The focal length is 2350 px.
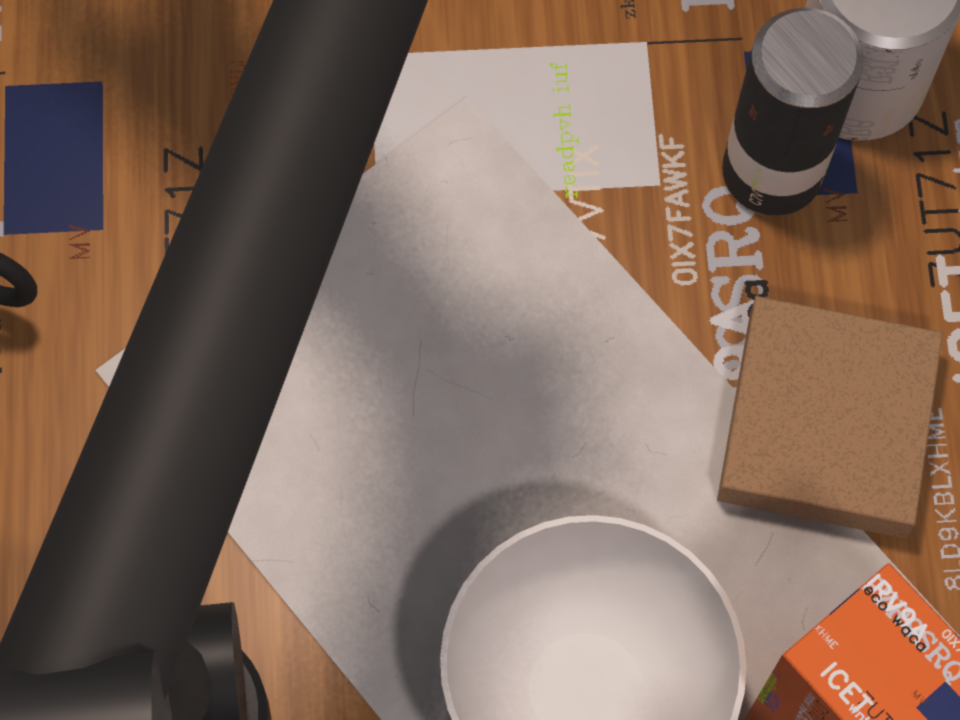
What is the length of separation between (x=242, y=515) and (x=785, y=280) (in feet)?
1.00

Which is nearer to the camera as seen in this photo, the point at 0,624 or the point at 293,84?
the point at 293,84

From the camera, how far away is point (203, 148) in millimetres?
1234

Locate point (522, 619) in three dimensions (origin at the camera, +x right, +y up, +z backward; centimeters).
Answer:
(2.1, -12.5, -113.4)

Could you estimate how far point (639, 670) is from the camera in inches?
44.66

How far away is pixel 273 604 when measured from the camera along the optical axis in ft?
3.77

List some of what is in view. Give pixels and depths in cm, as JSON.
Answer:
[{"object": "box", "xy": [831, 417], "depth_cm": 115.9}]

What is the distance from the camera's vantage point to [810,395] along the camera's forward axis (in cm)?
116.3

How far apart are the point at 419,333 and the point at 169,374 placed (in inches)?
19.43

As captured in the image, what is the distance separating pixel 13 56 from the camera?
125.1cm

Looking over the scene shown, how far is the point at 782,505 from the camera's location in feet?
3.79

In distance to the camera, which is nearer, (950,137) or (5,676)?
(5,676)

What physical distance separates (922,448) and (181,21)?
452 millimetres

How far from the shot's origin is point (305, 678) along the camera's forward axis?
3.728 feet

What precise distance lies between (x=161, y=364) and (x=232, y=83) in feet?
1.83

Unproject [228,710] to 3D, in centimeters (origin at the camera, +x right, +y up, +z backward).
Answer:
(-10.8, -15.0, -100.7)

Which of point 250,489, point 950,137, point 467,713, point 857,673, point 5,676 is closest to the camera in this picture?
point 5,676

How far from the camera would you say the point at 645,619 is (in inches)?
44.73
